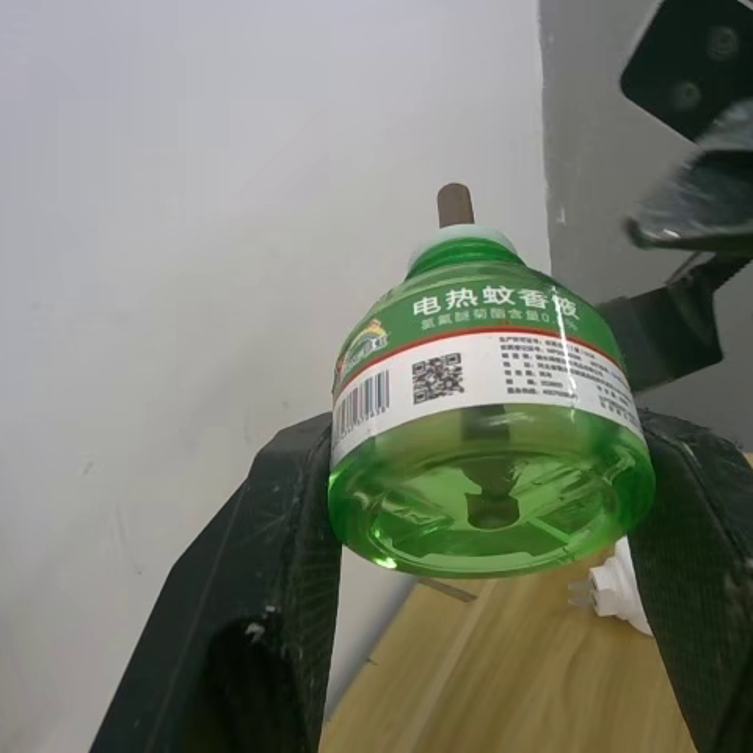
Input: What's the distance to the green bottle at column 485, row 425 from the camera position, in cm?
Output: 6.6 centimetres.
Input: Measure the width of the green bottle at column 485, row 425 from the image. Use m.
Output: 0.045 metres.
